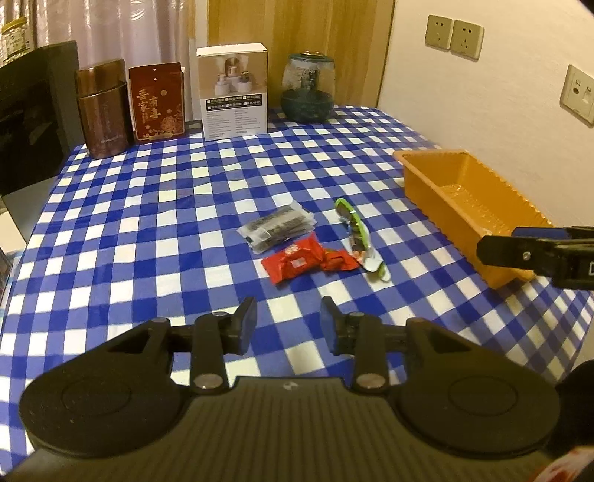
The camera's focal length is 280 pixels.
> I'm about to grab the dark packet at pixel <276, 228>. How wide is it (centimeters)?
3.8 centimeters.
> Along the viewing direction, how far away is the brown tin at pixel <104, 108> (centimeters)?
40.9 centimeters.
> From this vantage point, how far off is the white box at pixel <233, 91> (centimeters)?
47.8 centimeters.
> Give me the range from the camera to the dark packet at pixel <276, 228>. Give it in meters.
0.321 meters.
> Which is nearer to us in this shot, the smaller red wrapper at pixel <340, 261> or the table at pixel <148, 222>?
The smaller red wrapper.
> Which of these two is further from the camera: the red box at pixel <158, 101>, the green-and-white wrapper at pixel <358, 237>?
The red box.
